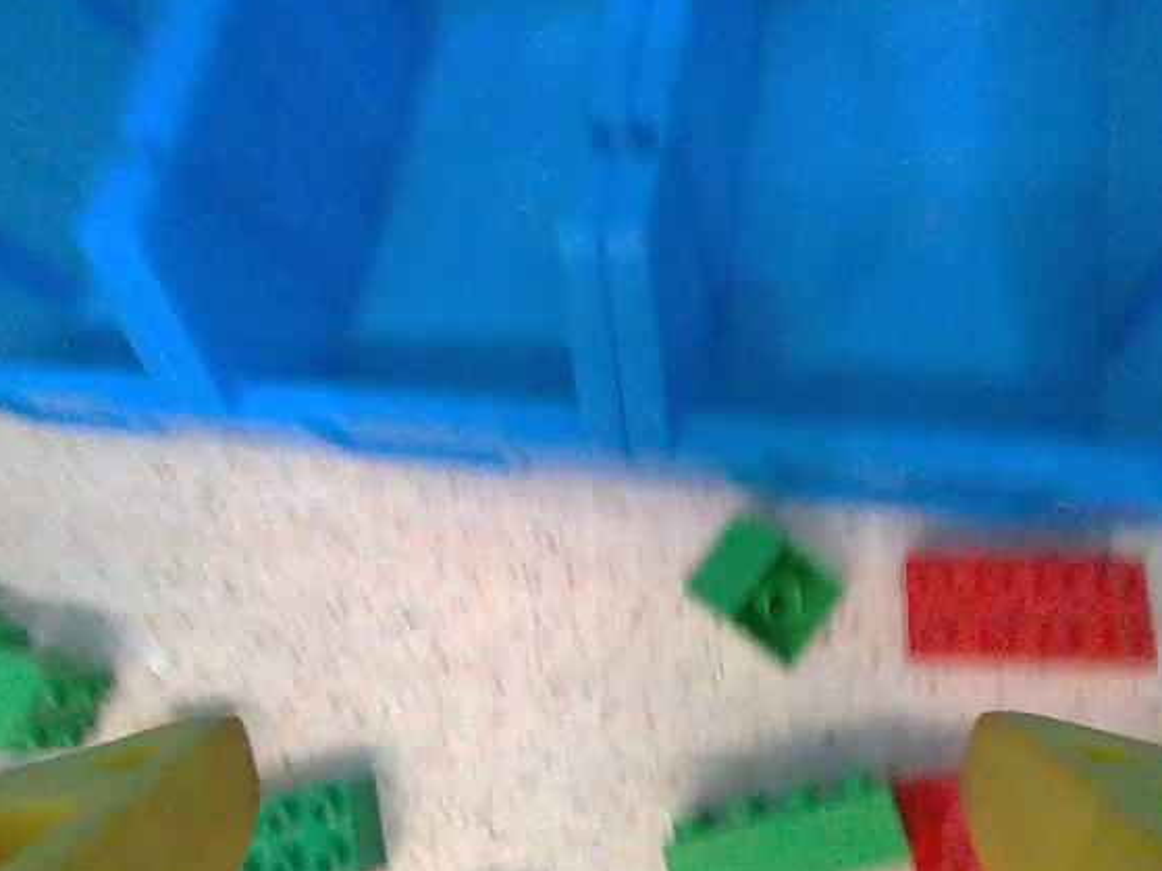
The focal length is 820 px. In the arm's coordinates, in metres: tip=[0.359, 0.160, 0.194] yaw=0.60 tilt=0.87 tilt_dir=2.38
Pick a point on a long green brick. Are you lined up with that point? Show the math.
Long green brick: at (784, 847)
Where the gripper would land if it went straight down: (742, 771)
Gap right in the image ≈ 0.012 m
Gap up in the image ≈ -0.020 m
Image right, in the arm's axes = (cos(yaw), sin(yaw)) = (cos(0.60), sin(0.60)) = (0.825, 0.565)
Image up, in the arm's axes = (-sin(yaw), cos(yaw)) = (-0.565, 0.825)
Move = gap right × image right + gap up × image up = 0.012 × (0.825, 0.565) + (-0.020) × (-0.565, 0.825) = (0.021, -0.010) m
Target = tip + move = (0.359, 0.160) + (0.021, -0.010) = (0.380, 0.150) m
Distance to move = √(0.021² + (-0.010)²) = 0.023 m
Lined up (within 0.02 m)? 0.023 ≥ 0.02, so no
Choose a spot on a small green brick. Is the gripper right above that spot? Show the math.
Small green brick: at (763, 585)
Where the gripper would land if it went straight down: (742, 771)
Gap right in the image ≈ 0.012 m
Gap up in the image ≈ 0.053 m
Image right, in the arm's axes = (cos(yaw), sin(yaw)) = (cos(0.60), sin(0.60)) = (0.825, 0.565)
Image up, in the arm's axes = (-sin(yaw), cos(yaw)) = (-0.565, 0.825)
Move = gap right × image right + gap up × image up = 0.012 × (0.825, 0.565) + 0.053 × (-0.565, 0.825) = (-0.020, 0.051) m
Target = tip + move = (0.359, 0.160) + (-0.020, 0.051) = (0.339, 0.211) m
Distance to move = √((-0.020)² + 0.051²) = 0.055 m
Lined up (within 0.02 m)? 0.055 ≥ 0.02, so no
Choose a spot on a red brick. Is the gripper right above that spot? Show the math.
Red brick: at (1030, 608)
Where the gripper would land if it went straight down: (742, 771)
Gap right in the image ≈ 0.087 m
Gap up in the image ≈ 0.042 m
Image right, in the arm's axes = (cos(yaw), sin(yaw)) = (cos(0.60), sin(0.60)) = (0.825, 0.565)
Image up, in the arm's axes = (-sin(yaw), cos(yaw)) = (-0.565, 0.825)
Move = gap right × image right + gap up × image up = 0.087 × (0.825, 0.565) + 0.042 × (-0.565, 0.825) = (0.048, 0.084) m
Target = tip + move = (0.359, 0.160) + (0.048, 0.084) = (0.407, 0.244) m
Distance to move = √(0.048² + 0.084²) = 0.097 m
Lined up (within 0.02 m)? 0.097 ≥ 0.02, so no
